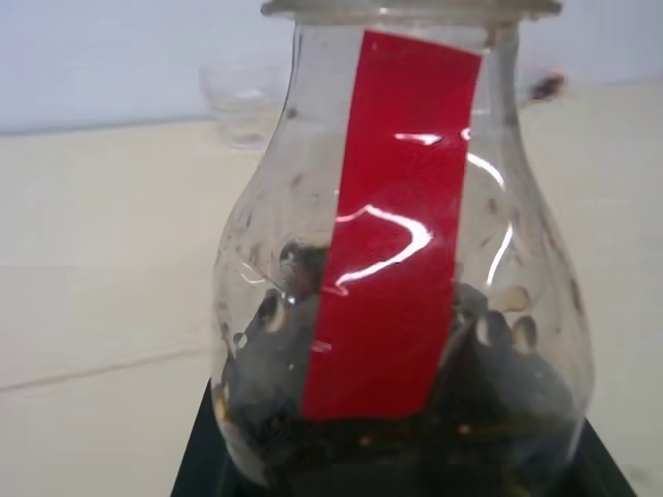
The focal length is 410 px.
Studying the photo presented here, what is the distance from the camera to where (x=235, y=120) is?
0.474 metres

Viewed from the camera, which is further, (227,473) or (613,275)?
(613,275)

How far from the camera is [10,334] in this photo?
234mm

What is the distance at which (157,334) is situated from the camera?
0.232 metres

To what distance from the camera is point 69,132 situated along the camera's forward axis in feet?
1.652

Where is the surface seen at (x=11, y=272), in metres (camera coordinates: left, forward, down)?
(0.227, 0.285, 0.015)

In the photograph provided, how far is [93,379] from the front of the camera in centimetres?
20.8

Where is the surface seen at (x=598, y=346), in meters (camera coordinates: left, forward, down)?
(-0.144, 0.215, 0.051)

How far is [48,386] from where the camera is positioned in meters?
0.204

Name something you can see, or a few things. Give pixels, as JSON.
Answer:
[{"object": "small clear plastic bottle", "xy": [404, 260]}]

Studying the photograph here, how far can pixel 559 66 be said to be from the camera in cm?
59.8

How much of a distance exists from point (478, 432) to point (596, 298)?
231 millimetres

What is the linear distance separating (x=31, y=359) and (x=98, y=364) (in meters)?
0.040

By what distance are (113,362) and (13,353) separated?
60 mm

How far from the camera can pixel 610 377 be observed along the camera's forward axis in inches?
7.87

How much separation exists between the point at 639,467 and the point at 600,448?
0.141 m
